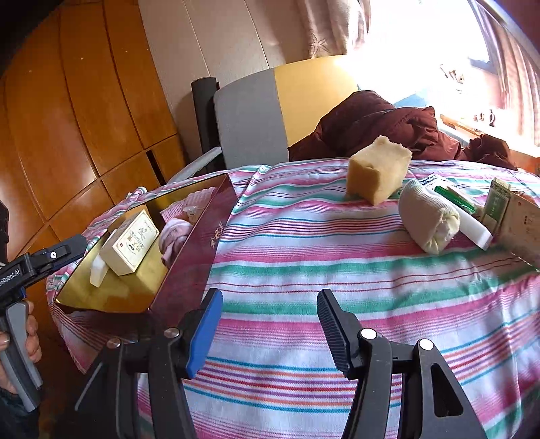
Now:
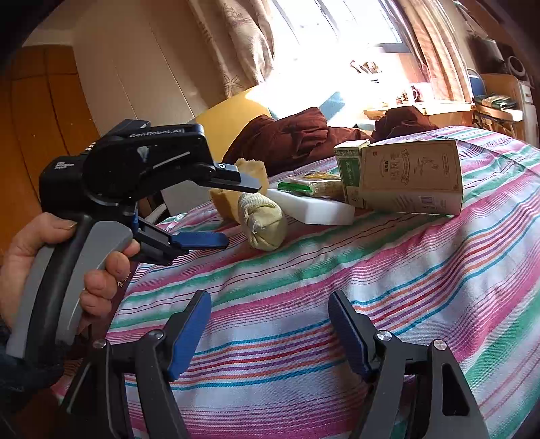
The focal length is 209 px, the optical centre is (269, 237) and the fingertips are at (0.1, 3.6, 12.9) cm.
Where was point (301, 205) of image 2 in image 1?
[475, 226]
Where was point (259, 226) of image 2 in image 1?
[450, 234]
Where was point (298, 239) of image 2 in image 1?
[451, 250]
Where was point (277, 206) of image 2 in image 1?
[458, 218]
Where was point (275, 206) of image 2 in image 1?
[458, 218]
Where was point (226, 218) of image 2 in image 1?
[353, 193]
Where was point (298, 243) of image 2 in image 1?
[453, 255]
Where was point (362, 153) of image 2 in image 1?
[511, 198]
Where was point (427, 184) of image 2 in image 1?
out of view
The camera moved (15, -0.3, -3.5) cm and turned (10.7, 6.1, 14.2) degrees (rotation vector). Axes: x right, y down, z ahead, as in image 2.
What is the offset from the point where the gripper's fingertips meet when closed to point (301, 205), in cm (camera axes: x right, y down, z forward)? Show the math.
Match in image 1: (475, 226)
Lens distortion: too large to triangulate
Depth ≈ 18.2 cm
Right of the camera = (x - centre x) · depth / focal length = (301 - 269) · 18.2 / 209 = 2.8 cm
Down from the camera = (y - centre y) · depth / focal length = (205 - 237) · 18.2 / 209 = -2.8 cm
From the fingertips = (right, down, depth) - fingertips = (2.8, -2.8, 18.2) - (0.1, 3.6, 12.9) = (2.7, -6.4, 5.3) cm
Would the fingertips close on that exact spot? no
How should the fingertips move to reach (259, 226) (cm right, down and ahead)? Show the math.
Match in image 1: (450, 234)
Lens distortion: too large to triangulate
Depth ≈ 18.3 cm
Right of the camera = (x - centre x) · depth / focal length = (259 - 269) · 18.3 / 209 = -0.9 cm
Down from the camera = (y - centre y) · depth / focal length = (226 - 237) · 18.3 / 209 = -1.0 cm
From the fingertips = (right, down, depth) - fingertips = (-0.9, -1.0, 18.3) - (0.1, 3.6, 12.9) = (-1.0, -4.6, 5.4) cm
Would the fingertips close on that exact spot? no
